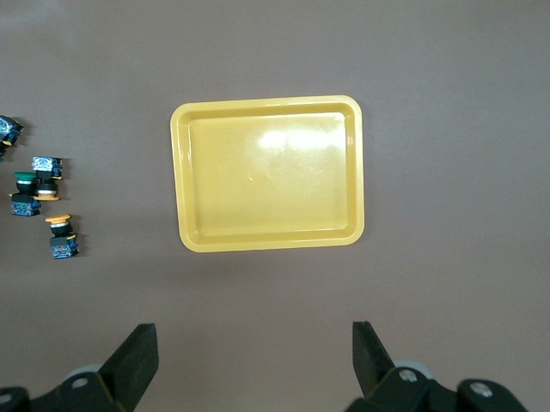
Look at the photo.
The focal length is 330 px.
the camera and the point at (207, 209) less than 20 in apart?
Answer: no
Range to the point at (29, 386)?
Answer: approx. 663 mm
